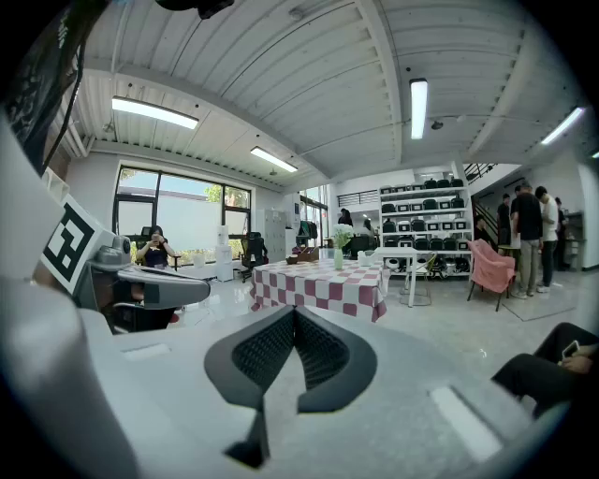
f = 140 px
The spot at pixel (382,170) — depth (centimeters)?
313.4
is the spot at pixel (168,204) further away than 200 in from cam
No.
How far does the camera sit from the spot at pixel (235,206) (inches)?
156.8
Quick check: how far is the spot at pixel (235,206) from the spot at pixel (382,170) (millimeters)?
4200
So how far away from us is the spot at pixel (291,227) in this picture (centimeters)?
545.9
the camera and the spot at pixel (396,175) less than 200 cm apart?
No.
